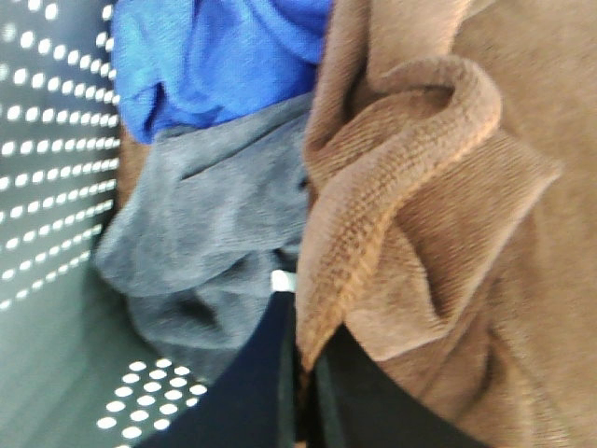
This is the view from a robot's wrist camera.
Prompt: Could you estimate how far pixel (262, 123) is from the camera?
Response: 18.2 centimeters

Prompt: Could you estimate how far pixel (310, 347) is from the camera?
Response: 8.9 centimeters

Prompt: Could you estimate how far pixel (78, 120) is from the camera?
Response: 17.4 centimeters

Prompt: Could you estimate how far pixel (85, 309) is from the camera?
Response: 21.7 centimeters

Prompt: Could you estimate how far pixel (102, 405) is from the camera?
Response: 19.3 centimeters

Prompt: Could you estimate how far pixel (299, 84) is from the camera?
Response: 18.4 centimeters

